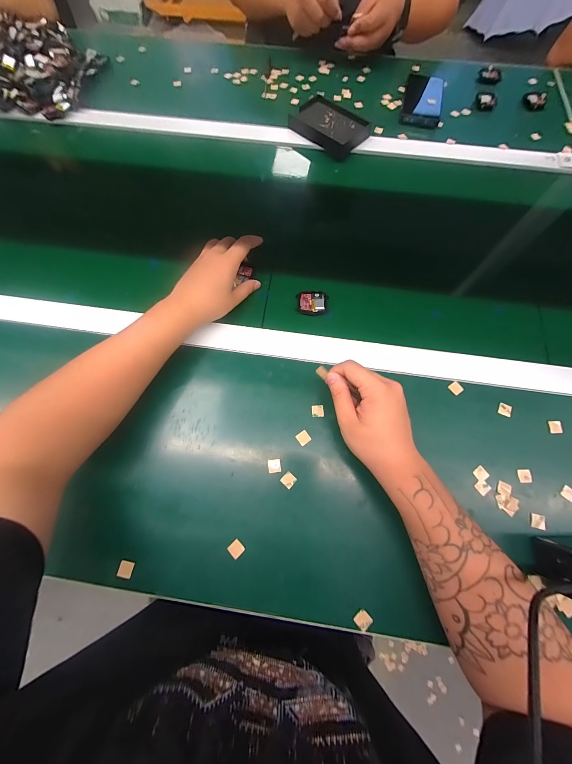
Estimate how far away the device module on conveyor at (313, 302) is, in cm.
40.2
